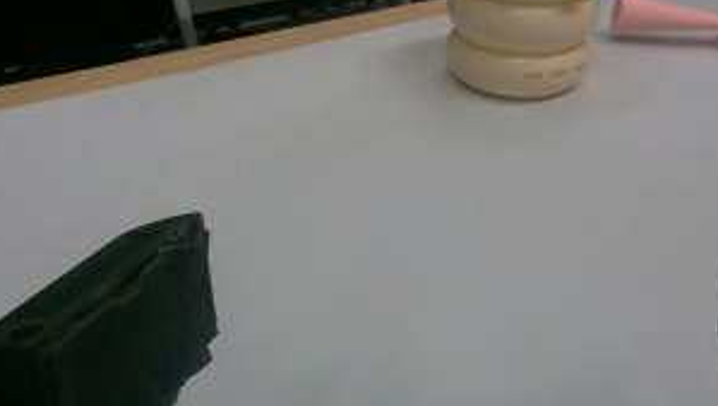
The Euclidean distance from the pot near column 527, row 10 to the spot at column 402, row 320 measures 21.1 cm.
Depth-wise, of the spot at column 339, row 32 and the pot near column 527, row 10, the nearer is the pot near column 527, row 10.
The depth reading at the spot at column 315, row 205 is 27.5 cm.
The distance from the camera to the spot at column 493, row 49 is 33.6 cm.
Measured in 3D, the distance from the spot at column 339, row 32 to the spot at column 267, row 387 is 39.8 cm.
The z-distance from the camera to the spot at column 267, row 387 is 19.3 cm.
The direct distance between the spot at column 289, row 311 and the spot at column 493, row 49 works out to 22.0 cm.
